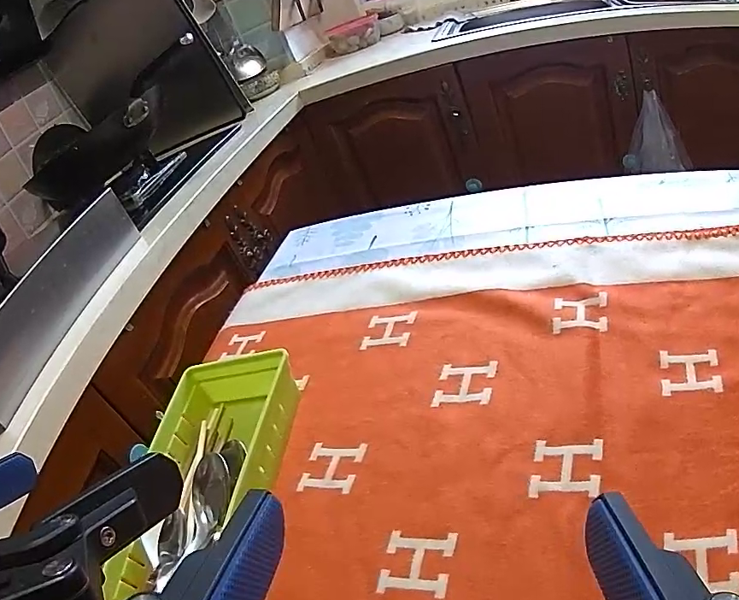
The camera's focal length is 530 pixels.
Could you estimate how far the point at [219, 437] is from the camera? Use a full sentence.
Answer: The point at [219, 437] lies at roughly 46.0 centimetres from the camera.
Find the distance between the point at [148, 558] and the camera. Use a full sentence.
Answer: The point at [148, 558] lies at roughly 36.8 centimetres from the camera.
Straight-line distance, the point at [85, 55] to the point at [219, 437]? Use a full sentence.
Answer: From the point at [85, 55] to the point at [219, 437] it is 107.8 centimetres.
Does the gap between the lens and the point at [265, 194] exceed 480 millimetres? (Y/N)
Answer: Y.
